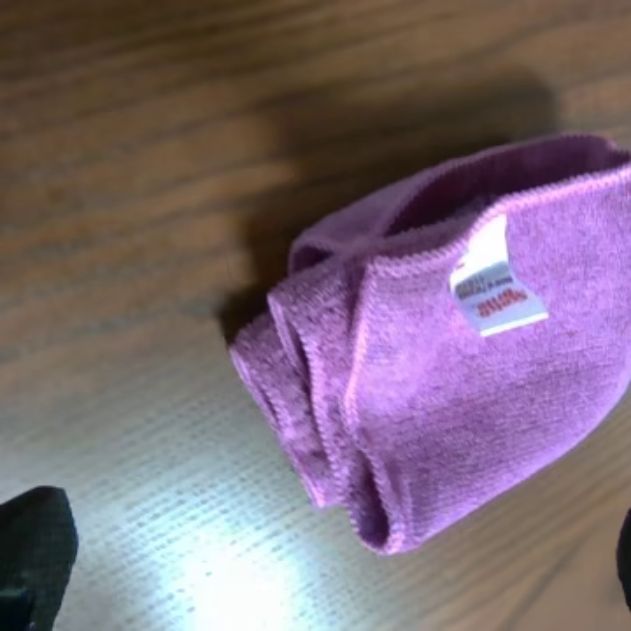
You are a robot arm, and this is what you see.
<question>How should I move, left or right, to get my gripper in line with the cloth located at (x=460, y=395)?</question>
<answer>right</answer>
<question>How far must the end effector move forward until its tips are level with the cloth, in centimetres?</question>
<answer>9.1</answer>
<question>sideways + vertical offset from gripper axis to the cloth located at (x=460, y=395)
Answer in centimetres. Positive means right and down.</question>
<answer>4.1, 3.7</answer>
